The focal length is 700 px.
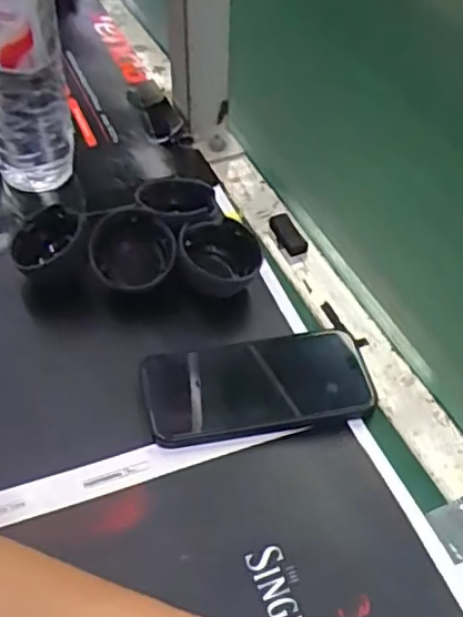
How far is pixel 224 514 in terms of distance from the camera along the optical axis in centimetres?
39.9

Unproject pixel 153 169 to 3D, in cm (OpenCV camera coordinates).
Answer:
(-6.7, -11.8, 63.6)

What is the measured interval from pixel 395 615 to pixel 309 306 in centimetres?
23.9

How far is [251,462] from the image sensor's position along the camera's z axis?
43.0cm

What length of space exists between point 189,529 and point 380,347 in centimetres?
19.7

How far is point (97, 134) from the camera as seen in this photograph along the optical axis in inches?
26.45

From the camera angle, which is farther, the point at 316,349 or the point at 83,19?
the point at 83,19

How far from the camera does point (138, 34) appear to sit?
85.1 centimetres

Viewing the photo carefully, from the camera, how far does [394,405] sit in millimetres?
461

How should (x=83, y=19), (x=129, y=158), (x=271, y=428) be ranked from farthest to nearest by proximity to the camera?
(x=83, y=19), (x=129, y=158), (x=271, y=428)

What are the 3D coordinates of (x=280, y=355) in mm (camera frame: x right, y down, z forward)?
(34, 34, 480)

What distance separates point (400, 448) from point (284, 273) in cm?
16.9

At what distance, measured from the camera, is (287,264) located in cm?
55.3

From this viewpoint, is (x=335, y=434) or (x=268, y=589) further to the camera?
(x=335, y=434)

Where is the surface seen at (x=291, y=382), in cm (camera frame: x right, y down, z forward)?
(4.0, 5.0, 46.0)

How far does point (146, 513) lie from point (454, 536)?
0.597 feet

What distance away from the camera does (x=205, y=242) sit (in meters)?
0.531

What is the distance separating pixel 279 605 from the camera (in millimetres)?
364

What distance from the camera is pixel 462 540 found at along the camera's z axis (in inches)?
15.31

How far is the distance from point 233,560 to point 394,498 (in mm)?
103

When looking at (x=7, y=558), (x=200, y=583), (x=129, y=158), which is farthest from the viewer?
(x=129, y=158)

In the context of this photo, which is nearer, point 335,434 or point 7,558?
point 7,558

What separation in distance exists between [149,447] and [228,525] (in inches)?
2.87
